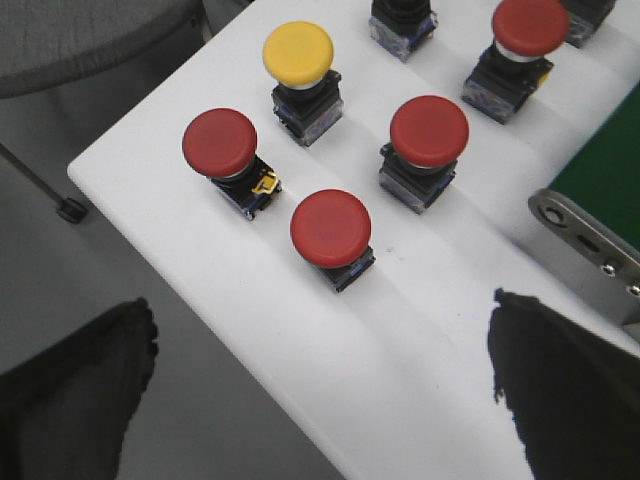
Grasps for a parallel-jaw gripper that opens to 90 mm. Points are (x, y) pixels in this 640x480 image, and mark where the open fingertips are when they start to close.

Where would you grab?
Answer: [[368, 142], [478, 168]]

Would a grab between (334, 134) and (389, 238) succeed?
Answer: No

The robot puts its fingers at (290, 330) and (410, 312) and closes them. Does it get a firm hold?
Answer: No

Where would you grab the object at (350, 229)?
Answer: [[277, 255], [389, 231]]

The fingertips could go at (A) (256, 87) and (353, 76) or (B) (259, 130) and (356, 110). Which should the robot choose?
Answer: A

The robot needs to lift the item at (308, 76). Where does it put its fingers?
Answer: [[255, 93], [355, 73]]

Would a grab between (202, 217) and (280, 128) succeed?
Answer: Yes

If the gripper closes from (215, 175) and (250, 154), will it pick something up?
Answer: No

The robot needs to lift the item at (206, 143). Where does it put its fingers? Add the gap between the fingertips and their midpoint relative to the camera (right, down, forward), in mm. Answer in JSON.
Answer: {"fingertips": [[185, 192], [279, 137]], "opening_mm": 61, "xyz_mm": [-49, -30, 275]}

